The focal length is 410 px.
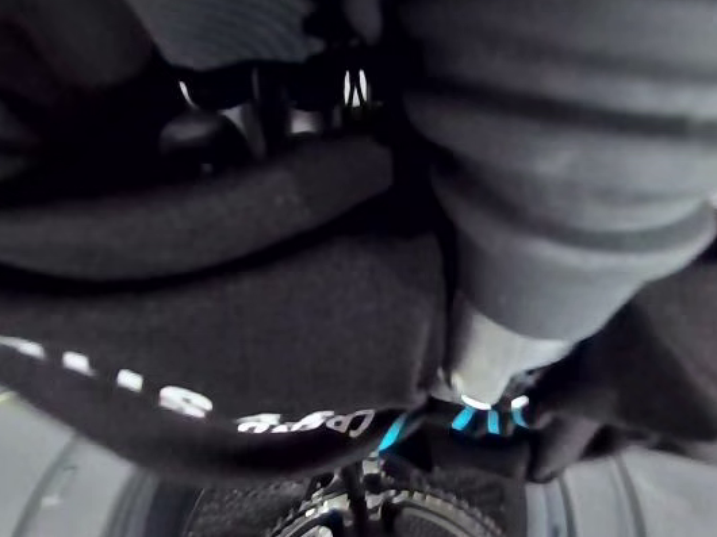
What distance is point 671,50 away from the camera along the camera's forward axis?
1.60 inches

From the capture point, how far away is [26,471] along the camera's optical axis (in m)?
0.321

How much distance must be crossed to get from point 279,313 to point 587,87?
0.057 metres

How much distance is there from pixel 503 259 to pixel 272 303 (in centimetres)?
4.0

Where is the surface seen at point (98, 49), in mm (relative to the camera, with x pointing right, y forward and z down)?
(-55, 88, -46)

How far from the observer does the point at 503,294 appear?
6.6cm

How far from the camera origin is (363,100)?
9.0cm

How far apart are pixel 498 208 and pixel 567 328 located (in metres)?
0.026

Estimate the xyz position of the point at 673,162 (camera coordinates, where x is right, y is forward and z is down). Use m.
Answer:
(0.037, 0.046, -0.012)

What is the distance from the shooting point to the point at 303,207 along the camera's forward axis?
74 mm

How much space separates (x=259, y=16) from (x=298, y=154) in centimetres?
3.7

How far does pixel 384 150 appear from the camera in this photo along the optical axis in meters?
0.077

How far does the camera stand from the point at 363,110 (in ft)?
0.298

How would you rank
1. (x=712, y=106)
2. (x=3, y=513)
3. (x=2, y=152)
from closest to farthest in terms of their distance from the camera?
(x=712, y=106) < (x=2, y=152) < (x=3, y=513)

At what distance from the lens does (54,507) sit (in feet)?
0.999

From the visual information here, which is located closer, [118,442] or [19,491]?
[118,442]

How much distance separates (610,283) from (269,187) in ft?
0.184

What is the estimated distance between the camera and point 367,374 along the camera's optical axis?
0.256 feet

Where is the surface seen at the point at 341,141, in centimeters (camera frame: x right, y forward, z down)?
(-0.3, 7.5, -2.3)

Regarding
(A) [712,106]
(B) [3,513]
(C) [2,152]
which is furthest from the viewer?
(B) [3,513]

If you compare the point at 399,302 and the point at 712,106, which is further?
the point at 399,302

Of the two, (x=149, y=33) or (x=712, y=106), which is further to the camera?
(x=149, y=33)

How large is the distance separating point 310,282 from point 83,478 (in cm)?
35.0
